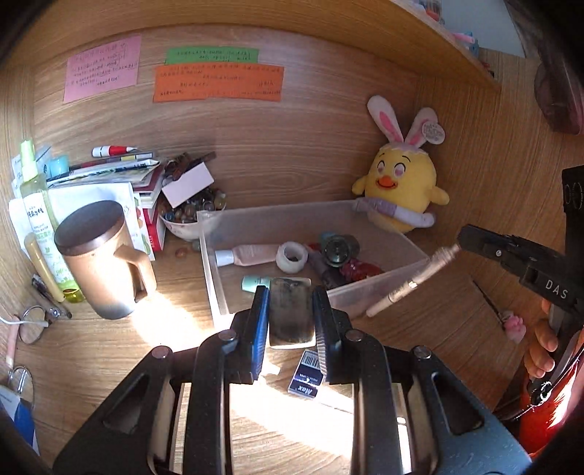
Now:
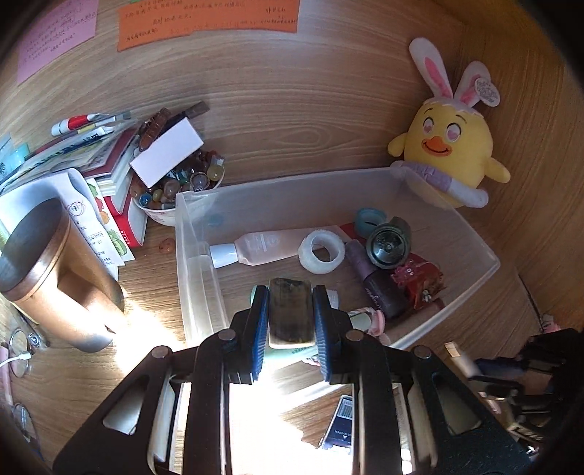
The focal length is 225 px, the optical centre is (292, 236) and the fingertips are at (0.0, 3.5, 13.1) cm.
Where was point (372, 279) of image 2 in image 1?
[328, 274]
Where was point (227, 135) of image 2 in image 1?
[228, 177]
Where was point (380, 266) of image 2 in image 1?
[331, 265]
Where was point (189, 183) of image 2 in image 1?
[202, 208]
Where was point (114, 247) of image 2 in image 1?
[143, 247]
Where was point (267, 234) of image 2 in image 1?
[255, 245]
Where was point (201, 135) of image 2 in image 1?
[212, 175]
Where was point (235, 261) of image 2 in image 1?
[232, 263]
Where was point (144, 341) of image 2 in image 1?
[158, 314]
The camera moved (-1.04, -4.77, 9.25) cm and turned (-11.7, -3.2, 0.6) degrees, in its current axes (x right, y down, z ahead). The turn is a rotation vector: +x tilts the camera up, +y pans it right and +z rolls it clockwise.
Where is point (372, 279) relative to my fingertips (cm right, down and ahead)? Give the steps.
In image 1: (328, 274)
Lens distortion: small
Corrected for the turn = (328, 274) rotated by (11.7, 3.2, -0.6) degrees = (341, 227)
Shift in y = 227 - 279 = -52 px
Pixels from centre = 227 - 236 = -9 px
Depth = (focal length · move down - pixels from centre · move ahead) / shift = (225 · (-4.77) - (-9) · 9.25) / (-52) = (-1073.25 - (-83.25)) / (-52) = -990 / (-52) = 19.0 cm
Right of the camera ≈ 7.2 cm
Down from the camera ≈ 3.8 cm
From the fingertips = (right, down, depth) - fingertips = (7.2, 3.8, 19.0) - (0.0, 3.5, 13.1) = (7.2, 0.3, 5.9) cm
Would the fingertips close on that exact spot? no
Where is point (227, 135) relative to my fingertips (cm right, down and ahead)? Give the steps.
In image 1: (228, 177)
Lens distortion: too large to triangulate
Depth ≈ 25.8 cm
Right of the camera ≈ -8.3 cm
Down from the camera ≈ -12.8 cm
From the fingertips = (right, down, depth) - fingertips = (-8.3, -12.8, 25.8) - (0.0, 3.5, 13.1) = (-8.3, -16.3, 12.7) cm
Would the fingertips close on that exact spot? no
